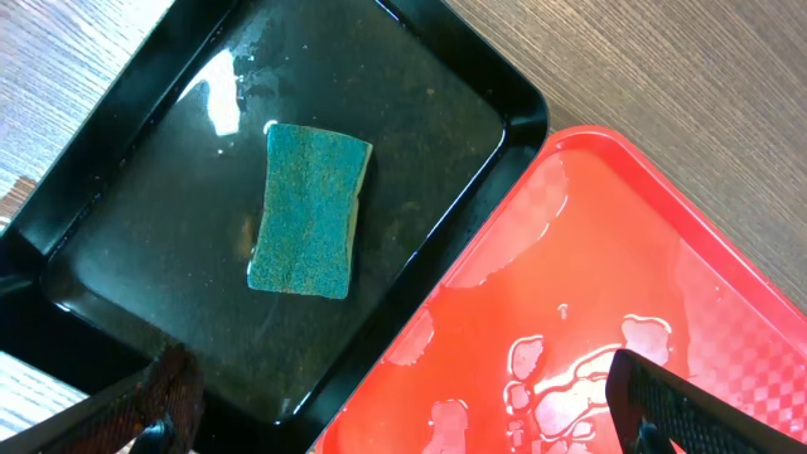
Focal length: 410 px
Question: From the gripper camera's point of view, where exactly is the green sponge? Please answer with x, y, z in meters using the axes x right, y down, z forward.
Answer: -0.051, -0.011, 0.223

